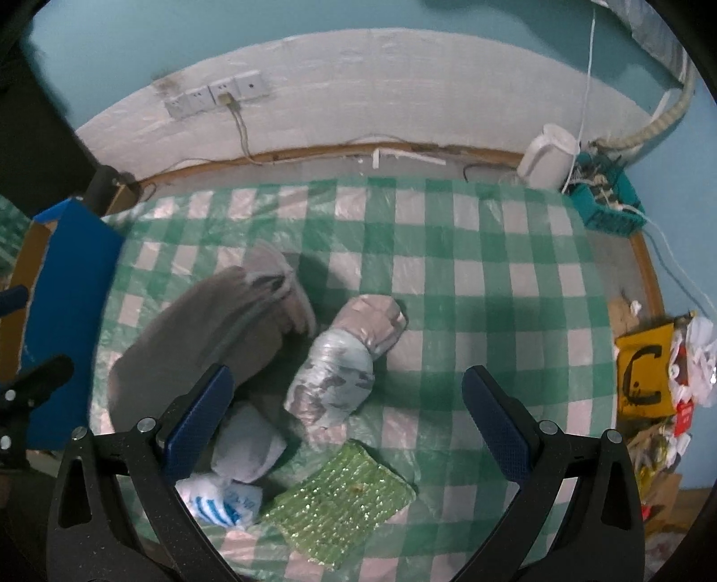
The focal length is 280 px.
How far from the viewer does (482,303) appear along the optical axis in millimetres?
233

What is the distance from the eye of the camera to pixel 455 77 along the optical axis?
0.52 m

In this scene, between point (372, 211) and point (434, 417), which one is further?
point (372, 211)

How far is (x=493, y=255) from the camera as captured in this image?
0.24 metres

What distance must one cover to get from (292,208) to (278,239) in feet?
0.12

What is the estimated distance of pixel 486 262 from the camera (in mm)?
244

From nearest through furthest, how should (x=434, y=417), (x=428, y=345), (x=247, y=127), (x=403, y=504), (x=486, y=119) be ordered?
(x=403, y=504) < (x=434, y=417) < (x=428, y=345) < (x=486, y=119) < (x=247, y=127)

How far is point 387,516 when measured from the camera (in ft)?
0.52

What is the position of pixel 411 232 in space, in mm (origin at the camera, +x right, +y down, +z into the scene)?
(62, -56, 259)

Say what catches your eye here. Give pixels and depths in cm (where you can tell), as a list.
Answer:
- teal basket (605, 202)
- plastic-wrapped patterned roll (341, 376): 18.5 cm
- white kettle (549, 157): 49.5 cm
- grey rolled sock (249, 441): 17.1 cm

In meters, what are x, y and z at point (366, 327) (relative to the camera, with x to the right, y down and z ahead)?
(0.014, 0.027, 0.204)

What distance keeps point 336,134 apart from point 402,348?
735mm

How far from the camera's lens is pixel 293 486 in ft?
0.57

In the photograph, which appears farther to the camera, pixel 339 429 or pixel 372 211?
pixel 372 211

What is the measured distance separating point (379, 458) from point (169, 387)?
0.556 ft

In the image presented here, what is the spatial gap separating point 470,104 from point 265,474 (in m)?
0.88

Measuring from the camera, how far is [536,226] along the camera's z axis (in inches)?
9.43

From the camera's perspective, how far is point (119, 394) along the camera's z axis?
0.15 metres
